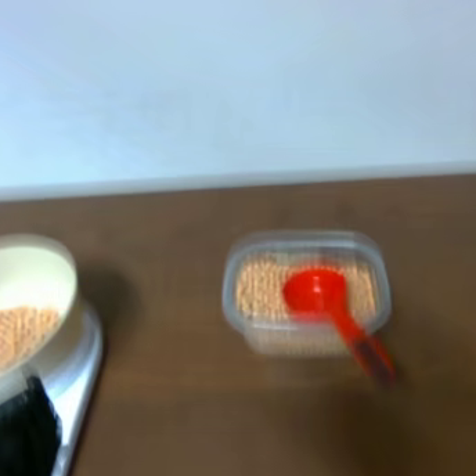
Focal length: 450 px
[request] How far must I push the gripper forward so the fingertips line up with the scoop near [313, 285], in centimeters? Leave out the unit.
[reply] 32.0
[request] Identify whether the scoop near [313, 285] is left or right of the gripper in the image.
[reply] right
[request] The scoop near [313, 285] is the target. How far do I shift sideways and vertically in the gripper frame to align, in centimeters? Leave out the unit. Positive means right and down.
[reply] 4.9, 15.0
